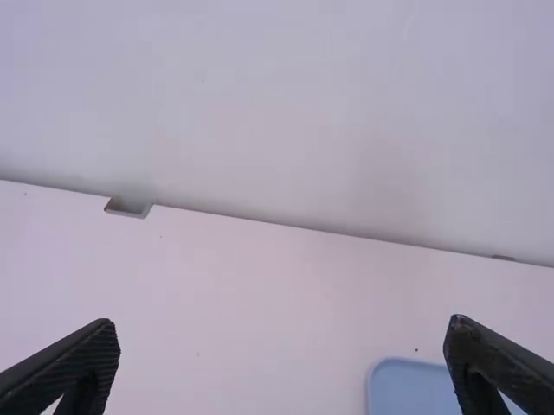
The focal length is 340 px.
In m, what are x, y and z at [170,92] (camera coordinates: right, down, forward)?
(-0.130, -0.143, 0.406)

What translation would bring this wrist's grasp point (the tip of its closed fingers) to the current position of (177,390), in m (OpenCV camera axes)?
(-0.103, 0.146, 0.245)

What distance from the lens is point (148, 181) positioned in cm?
51.3

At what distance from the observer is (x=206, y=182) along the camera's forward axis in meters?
0.500

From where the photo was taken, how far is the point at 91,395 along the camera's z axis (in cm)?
8.3

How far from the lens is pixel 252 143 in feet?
1.448

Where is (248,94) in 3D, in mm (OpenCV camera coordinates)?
(-34, -136, 394)

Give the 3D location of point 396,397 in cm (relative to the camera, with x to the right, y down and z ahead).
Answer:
(12.4, 19.5, 35.2)

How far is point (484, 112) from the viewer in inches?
14.64

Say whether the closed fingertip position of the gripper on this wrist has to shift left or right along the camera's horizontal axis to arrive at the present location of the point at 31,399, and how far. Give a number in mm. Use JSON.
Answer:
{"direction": "left", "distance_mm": 48}

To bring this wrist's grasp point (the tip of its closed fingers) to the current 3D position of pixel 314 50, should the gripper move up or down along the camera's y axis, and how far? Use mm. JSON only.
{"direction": "up", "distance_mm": 201}

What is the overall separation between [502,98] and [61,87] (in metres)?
0.515

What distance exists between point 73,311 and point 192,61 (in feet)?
1.031

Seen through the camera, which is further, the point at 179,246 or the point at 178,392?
the point at 179,246

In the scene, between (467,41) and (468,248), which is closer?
(467,41)

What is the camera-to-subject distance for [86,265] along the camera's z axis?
0.430 metres

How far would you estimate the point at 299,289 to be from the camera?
0.437 m

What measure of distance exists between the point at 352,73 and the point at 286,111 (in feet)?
0.280

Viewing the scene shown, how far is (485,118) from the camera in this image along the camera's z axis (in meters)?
0.377

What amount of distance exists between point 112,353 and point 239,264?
14.32 inches

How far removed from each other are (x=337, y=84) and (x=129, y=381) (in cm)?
38.1

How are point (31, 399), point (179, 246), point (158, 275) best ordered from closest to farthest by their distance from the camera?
1. point (31, 399)
2. point (158, 275)
3. point (179, 246)

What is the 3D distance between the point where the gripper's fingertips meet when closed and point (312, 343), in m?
0.317

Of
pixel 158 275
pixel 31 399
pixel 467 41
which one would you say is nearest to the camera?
pixel 31 399

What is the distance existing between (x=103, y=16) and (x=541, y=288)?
0.650m

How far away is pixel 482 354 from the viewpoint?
0.077 meters

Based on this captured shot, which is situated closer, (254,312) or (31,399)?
(31,399)
